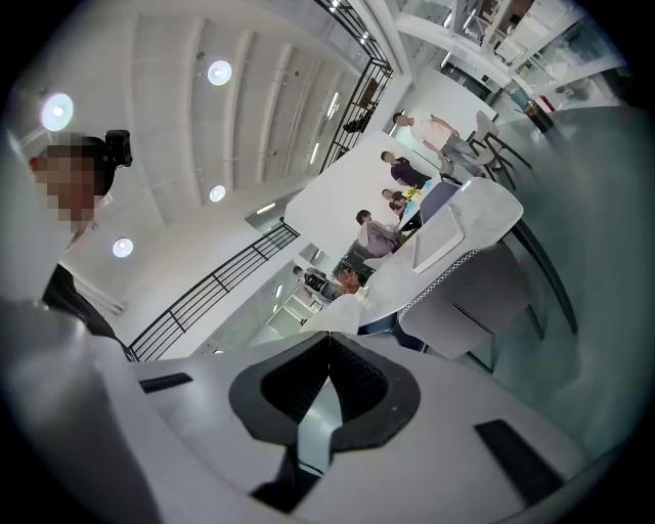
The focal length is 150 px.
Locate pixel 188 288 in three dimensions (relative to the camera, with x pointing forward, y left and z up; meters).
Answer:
(3.299, 3.759, -0.813)

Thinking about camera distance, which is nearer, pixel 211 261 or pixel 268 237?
pixel 211 261

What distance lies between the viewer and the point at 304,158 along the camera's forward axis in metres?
6.990

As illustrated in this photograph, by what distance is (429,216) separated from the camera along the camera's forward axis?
1.016 meters

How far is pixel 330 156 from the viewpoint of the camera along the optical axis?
16.098 ft

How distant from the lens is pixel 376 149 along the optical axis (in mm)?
2809

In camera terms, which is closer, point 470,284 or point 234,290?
point 470,284

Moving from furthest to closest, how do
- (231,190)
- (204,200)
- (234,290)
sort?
(231,190)
(204,200)
(234,290)

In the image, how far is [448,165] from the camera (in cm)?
167.1

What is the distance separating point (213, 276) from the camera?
146.14 inches

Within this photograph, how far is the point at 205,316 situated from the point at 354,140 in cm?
662.4

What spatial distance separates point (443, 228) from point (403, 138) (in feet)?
16.776

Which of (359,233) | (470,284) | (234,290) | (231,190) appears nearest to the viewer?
(470,284)

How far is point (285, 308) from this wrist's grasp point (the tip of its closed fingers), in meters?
7.441

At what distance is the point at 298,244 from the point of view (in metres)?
5.281

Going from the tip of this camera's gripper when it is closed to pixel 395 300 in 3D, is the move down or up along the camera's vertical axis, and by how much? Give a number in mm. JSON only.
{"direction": "down", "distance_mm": 141}

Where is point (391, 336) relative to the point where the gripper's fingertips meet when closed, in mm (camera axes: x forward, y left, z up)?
(523, -289, -300)

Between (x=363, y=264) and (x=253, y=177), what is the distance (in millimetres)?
5598

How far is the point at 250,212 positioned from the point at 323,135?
4.904m

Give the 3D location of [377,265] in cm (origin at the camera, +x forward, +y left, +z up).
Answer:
(198.1, -63.2, -10.1)

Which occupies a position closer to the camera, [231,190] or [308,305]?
[231,190]

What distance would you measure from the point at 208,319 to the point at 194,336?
557 millimetres

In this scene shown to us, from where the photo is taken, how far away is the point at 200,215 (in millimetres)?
4402

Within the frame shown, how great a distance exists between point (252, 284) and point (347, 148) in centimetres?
505.9

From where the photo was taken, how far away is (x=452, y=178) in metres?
1.762

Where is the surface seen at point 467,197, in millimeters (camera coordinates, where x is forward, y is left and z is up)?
(567, -660, 291)

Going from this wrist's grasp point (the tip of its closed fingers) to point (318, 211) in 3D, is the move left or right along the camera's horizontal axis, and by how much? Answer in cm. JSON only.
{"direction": "left", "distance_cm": 28.6}
